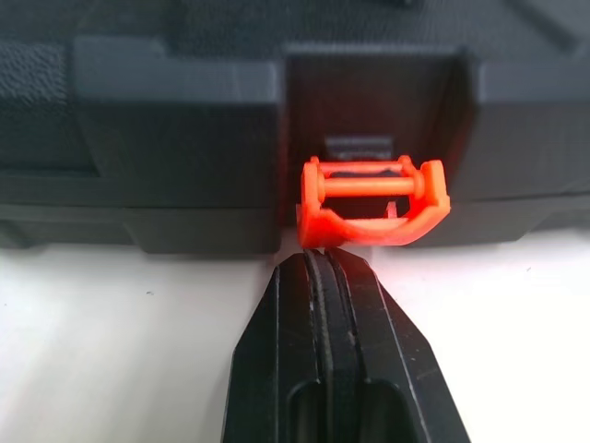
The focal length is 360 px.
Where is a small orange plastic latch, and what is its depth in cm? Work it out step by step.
Pixel: (323, 228)
Edges: (301, 202), (449, 201)
Span in the image = √((449 - 301)² + (202 - 201)²) = 148 px
Real span ≈ 2.8 cm
Depth = focal length · real span / span in the image = 360 · 2.8 / 148 = 6.8 cm
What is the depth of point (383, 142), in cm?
7.5
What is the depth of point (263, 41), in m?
0.062
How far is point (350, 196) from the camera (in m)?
0.071
